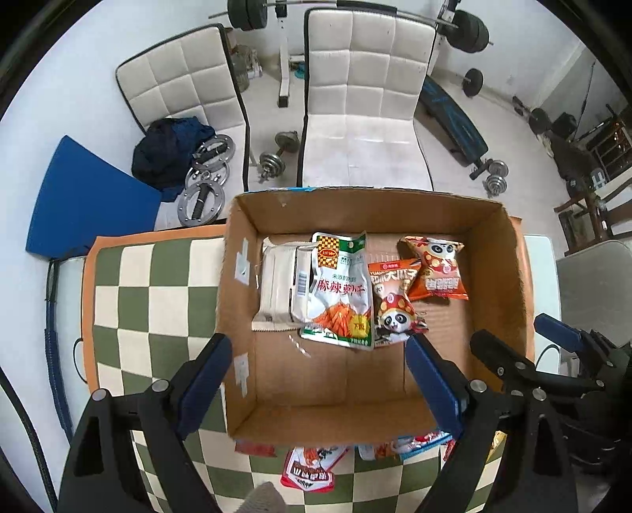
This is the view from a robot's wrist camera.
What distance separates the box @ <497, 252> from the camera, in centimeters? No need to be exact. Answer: Looking through the camera, the box @ <497, 252> is about 25 cm away.
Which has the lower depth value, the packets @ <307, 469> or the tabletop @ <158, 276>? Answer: Between the tabletop @ <158, 276> and the packets @ <307, 469>, the nearer to the camera turns out to be the packets.
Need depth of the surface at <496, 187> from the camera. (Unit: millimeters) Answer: From the viewpoint of this photo, the surface at <496, 187> is 1086 mm away.
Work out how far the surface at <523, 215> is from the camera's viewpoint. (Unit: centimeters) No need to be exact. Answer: The surface at <523, 215> sits 113 cm from the camera.
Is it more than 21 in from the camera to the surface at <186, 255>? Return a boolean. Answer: False
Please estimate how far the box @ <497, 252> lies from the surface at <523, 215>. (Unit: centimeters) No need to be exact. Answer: The box @ <497, 252> and the surface at <523, 215> are 144 cm apart.
